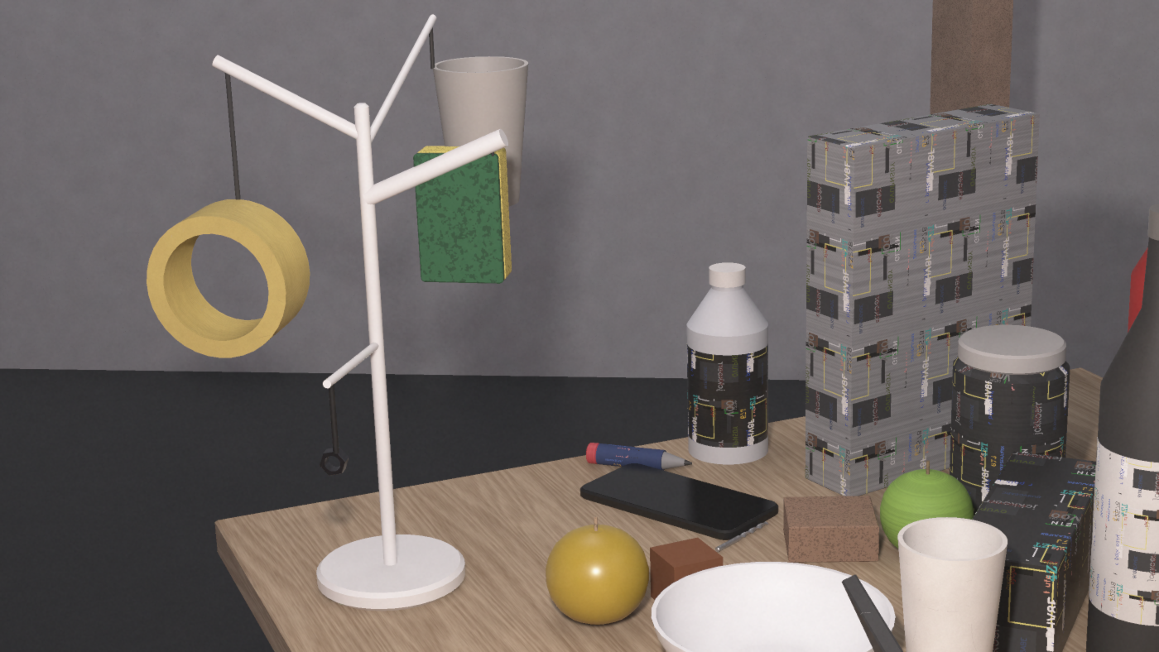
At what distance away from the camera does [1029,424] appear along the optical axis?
1417 millimetres

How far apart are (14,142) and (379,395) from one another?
3.127m

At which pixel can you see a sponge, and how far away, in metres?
(464, 221), 1.309 metres

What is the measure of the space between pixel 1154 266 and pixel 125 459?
2.963 meters

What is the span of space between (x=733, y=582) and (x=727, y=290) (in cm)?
33.9

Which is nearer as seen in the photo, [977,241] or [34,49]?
[977,241]

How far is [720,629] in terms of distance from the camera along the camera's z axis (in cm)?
129.1

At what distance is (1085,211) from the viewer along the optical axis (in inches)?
157.02

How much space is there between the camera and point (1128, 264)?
4.010m

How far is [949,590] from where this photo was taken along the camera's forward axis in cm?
114.8

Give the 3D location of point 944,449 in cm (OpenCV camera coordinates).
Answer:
(29.8, 10.1, 157.1)

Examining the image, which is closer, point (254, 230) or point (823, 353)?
point (254, 230)

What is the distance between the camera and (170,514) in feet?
11.689

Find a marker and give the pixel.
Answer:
[632,456]

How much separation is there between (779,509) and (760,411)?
0.383 ft

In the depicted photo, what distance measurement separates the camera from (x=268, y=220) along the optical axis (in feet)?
4.326

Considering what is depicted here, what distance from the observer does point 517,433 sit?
3.916m

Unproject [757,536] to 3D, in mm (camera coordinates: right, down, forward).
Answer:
(135, 160, 1460)

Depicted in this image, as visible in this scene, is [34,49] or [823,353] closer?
[823,353]
